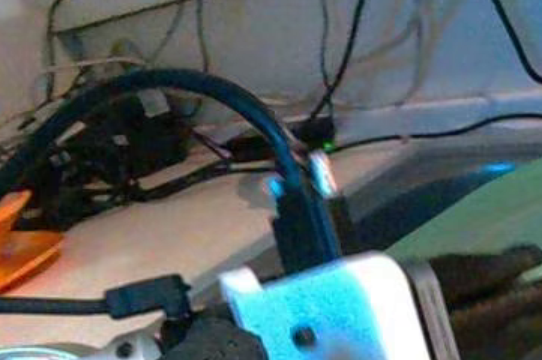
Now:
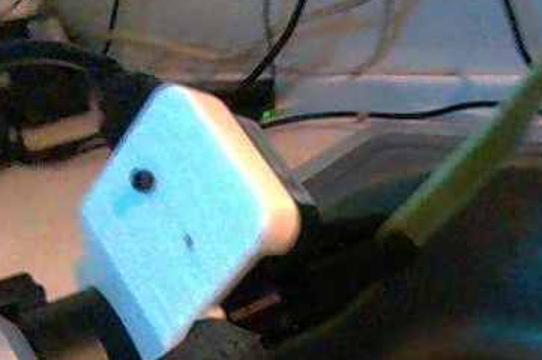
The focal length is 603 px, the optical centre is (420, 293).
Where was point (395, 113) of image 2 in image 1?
[435, 132]
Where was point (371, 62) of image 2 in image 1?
[410, 93]
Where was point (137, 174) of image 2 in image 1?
moved
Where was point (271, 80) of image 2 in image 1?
[330, 116]
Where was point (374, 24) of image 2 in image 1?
[408, 62]
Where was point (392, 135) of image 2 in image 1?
[430, 150]
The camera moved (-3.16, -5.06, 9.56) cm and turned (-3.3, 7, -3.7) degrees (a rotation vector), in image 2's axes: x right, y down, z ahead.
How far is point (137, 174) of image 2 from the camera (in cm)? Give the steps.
Same point in image 1: it moved, so can't triangulate
Depth by eye ≈ 14.6 cm
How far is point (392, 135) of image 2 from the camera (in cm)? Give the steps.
Same point in image 1: (430, 150)
Lens distortion: small
With the camera's turn undone = (430, 150) rotated by (3.3, -7, 3.7) degrees = (366, 111)
Shift in x = 366 − 392 = -26 px
Pixels from centre = 366 − 420 = -54 px
Depth = (focal length × move right − pixels from centre × move ahead) ÷ shift = (603 × (-3.16) − (-54) × 9.56) ÷ (-26) = (-1905.48 − (-516.24)) ÷ (-26) = -1389.24 ÷ (-26) = 53.4 cm
